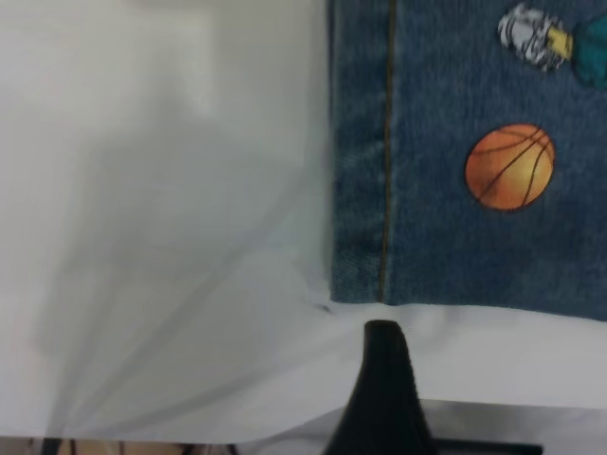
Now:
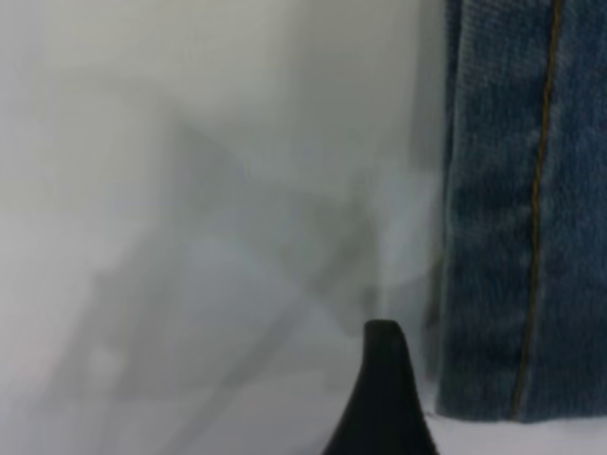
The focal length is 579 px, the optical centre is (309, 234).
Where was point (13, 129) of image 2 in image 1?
[28, 83]
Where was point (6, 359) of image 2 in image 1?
[4, 266]
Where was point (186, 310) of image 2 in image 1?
[147, 228]
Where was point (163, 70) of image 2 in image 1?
[138, 45]
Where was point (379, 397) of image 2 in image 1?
on the gripper
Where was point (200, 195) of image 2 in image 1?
[161, 138]
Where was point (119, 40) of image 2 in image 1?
[108, 22]
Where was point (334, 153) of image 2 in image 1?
[257, 110]
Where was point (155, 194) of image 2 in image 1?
[127, 136]
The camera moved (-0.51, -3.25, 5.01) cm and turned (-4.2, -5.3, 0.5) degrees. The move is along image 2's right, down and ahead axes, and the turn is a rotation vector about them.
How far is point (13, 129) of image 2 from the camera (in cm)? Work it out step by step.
In image 1: (28, 83)
Lens distortion: small
Without the rotation = (28, 83) rotated by (4.2, 5.3, -0.5) degrees = (85, 46)
Disparity in y = 46 - 129 = -83 px
Pixels from centre = 46 - 234 = -188 px
Depth = (focal length · move down - pixels from centre · move ahead) / disparity = (579 · (-3.25) - (-188) · 5.01) / (-83) = (-1881.75 - (-941.88)) / (-83) = -939.87 / (-83) = 11.3 cm
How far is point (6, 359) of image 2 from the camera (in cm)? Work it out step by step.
In image 1: (4, 266)
Lens distortion: small
Without the rotation = (4, 266) rotated by (4.2, 5.3, -0.5) degrees = (70, 225)
Disparity in y = 225 - 359 = -134 px
Pixels from centre = 225 - 234 = -9 px
Depth = (focal length · move down - pixels from centre · move ahead) / disparity = (579 · (-3.25) - (-9) · 5.01) / (-134) = (-1881.75 - (-45.09)) / (-134) = -1836.66 / (-134) = 13.7 cm
